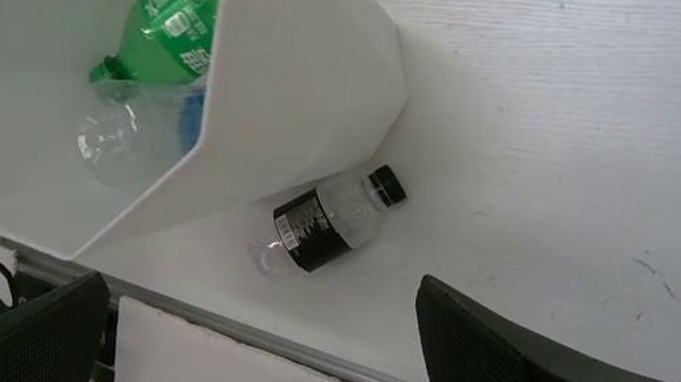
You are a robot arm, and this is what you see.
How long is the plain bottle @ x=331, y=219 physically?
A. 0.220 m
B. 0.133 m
B.
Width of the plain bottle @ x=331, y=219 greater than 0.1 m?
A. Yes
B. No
B.
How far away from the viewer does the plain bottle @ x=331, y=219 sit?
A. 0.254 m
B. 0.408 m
B.
